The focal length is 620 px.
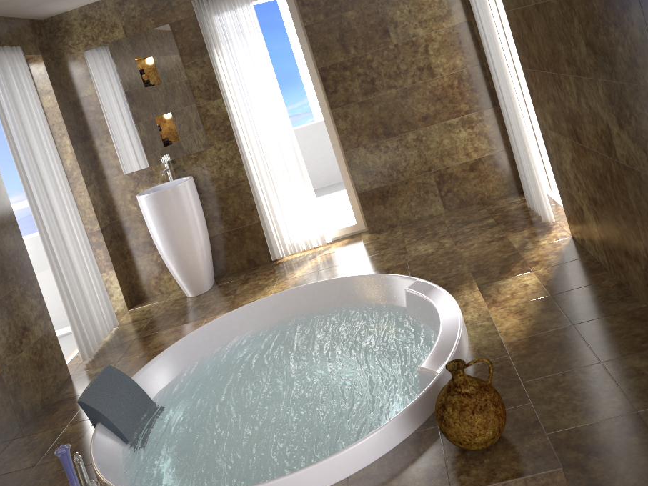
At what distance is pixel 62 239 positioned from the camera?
4460mm

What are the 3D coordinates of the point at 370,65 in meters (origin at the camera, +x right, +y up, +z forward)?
(0.37, 1.39, 4.77)

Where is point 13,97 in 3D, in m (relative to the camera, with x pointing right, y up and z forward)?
(-2.17, 0.99, 4.18)

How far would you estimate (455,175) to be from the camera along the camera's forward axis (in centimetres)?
500

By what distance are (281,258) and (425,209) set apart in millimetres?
1266

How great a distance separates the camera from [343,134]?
495 centimetres

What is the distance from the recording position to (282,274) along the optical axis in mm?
4933

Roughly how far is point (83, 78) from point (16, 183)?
0.98 metres

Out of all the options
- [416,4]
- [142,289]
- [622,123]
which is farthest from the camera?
[142,289]

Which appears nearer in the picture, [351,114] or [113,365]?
[113,365]

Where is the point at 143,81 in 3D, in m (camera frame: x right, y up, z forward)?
(-1.49, 1.31, 4.92)

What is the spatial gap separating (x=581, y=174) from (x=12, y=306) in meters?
3.35

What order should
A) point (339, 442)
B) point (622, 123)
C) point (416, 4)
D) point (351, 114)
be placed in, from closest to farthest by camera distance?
point (622, 123) < point (339, 442) < point (416, 4) < point (351, 114)

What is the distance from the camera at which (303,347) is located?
11.3ft

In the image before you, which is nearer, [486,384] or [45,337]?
[486,384]

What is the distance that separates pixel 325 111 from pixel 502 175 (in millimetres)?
1516

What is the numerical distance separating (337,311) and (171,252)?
5.76ft

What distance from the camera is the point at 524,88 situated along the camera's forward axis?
4498 millimetres

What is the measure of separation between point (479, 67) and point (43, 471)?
12.5 feet

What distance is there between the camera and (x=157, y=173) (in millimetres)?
5156

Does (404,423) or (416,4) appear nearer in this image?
(404,423)

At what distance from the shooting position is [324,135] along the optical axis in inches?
297

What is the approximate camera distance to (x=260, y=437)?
2778mm
